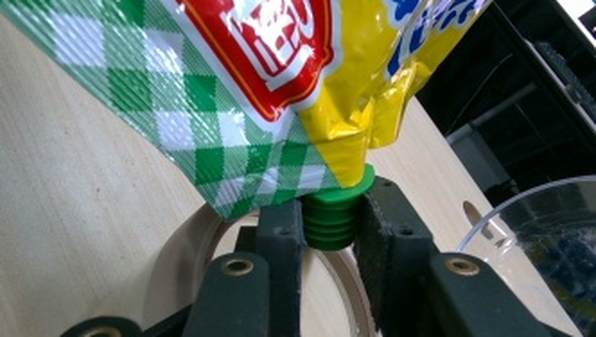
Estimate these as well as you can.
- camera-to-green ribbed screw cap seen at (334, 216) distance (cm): 9.6
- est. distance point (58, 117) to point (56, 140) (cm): 1.4
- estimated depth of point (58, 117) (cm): 19.2
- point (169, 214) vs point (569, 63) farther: point (569, 63)
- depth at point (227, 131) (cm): 7.1
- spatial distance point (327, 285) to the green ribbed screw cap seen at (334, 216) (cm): 16.9
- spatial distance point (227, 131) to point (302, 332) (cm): 18.2
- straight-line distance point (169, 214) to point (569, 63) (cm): 150.7
